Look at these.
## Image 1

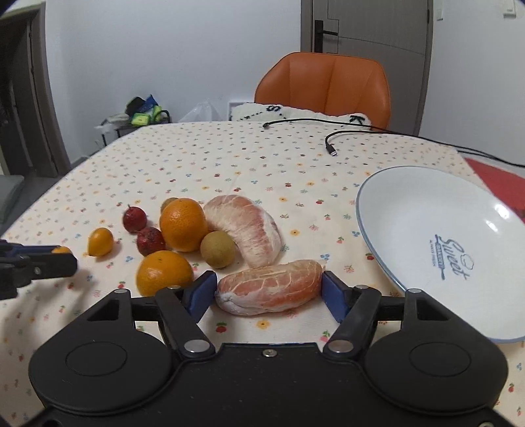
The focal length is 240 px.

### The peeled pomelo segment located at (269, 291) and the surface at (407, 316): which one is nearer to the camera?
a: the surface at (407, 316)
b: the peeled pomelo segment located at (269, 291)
a

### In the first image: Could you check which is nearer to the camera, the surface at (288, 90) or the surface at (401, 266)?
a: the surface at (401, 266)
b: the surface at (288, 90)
a

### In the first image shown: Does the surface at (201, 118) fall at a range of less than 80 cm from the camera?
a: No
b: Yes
a

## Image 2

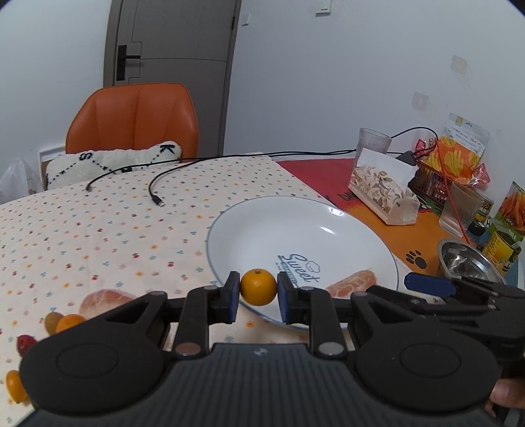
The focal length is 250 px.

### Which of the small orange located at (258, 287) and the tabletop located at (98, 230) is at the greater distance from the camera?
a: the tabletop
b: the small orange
a

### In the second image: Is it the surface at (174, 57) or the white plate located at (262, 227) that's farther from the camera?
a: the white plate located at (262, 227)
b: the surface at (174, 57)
b

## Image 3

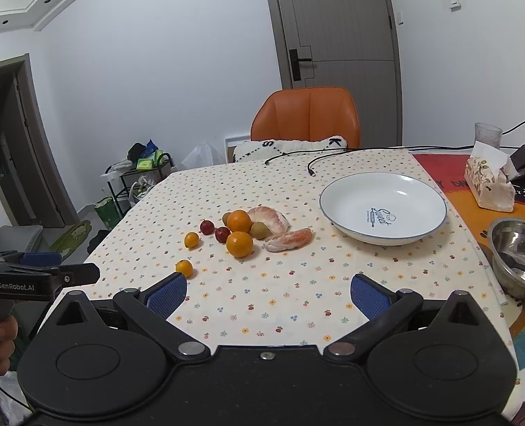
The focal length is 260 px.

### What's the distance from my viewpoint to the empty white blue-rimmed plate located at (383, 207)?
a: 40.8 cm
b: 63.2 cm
a

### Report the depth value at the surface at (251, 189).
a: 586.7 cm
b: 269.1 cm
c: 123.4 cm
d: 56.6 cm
d

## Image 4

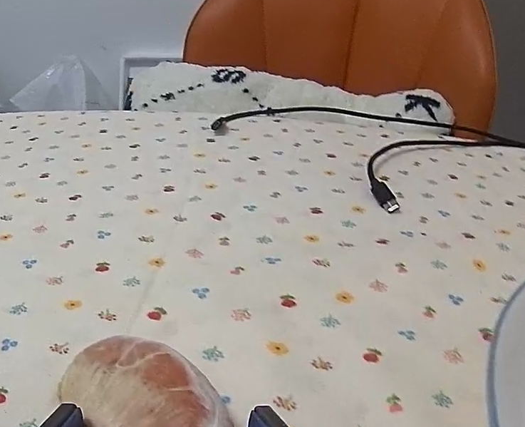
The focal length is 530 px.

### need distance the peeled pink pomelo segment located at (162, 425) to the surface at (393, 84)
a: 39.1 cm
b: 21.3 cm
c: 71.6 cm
c

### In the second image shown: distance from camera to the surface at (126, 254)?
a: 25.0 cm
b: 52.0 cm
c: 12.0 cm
a

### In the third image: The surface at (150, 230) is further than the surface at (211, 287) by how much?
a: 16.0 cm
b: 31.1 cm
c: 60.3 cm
a

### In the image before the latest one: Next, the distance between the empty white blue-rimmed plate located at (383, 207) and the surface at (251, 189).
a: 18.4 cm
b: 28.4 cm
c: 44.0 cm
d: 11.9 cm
b

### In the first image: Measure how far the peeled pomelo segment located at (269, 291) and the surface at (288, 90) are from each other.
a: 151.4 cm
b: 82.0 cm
b

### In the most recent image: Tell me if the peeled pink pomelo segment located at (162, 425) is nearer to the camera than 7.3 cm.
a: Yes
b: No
b

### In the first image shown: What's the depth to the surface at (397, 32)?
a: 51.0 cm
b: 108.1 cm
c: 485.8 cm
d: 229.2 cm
b

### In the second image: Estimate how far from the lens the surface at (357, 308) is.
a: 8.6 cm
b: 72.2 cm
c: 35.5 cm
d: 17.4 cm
a

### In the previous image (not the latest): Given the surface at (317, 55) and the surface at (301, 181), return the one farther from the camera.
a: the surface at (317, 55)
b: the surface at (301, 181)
a

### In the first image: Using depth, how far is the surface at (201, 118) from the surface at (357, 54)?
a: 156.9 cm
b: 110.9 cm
b

